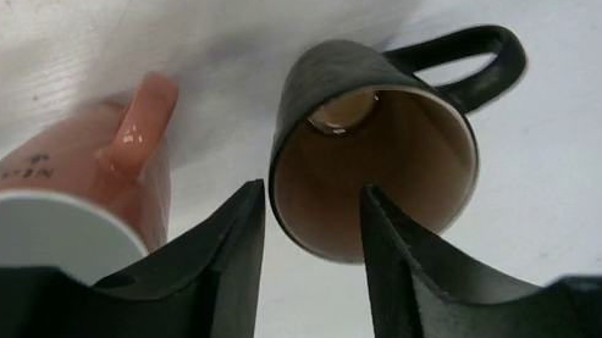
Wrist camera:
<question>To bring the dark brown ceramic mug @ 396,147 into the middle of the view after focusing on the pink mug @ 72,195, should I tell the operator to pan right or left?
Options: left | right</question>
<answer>right</answer>
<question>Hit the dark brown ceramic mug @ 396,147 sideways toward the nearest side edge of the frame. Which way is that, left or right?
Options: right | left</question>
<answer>right</answer>
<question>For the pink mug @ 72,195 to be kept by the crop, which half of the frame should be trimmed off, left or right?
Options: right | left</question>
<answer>right</answer>
